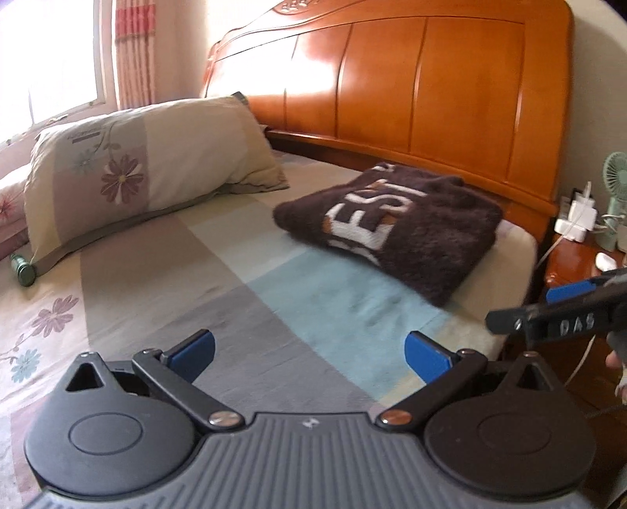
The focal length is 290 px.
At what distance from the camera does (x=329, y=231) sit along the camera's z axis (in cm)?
42.2

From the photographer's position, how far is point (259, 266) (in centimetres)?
44.5

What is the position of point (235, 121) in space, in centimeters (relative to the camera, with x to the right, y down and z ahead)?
(-18.5, -36.5, 65.8)

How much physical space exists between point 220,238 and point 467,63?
63.1 centimetres

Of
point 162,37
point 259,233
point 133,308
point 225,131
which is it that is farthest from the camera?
point 162,37

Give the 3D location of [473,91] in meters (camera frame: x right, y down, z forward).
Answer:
(0.341, -0.361, 0.453)

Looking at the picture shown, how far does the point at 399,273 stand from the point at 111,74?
2759 millimetres

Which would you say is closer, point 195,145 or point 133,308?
point 133,308

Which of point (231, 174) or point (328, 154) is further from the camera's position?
point (328, 154)

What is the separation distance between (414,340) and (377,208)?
28.3cm

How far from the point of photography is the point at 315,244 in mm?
477

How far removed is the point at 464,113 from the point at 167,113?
26.62 inches

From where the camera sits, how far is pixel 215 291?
0.40 m

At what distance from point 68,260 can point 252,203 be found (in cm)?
46.3

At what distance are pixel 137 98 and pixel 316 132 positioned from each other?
6.675 feet

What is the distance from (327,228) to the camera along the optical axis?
425mm

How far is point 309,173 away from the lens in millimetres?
767

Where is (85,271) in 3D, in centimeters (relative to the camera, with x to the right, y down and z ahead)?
(-45.1, 1.2, 46.5)

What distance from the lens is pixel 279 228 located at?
53.4 centimetres

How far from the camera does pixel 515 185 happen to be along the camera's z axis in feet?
1.51

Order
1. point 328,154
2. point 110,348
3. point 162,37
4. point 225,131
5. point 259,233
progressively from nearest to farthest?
point 110,348 → point 259,233 → point 225,131 → point 328,154 → point 162,37

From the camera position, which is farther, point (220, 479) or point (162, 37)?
point (162, 37)

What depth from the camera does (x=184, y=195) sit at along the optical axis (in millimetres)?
626
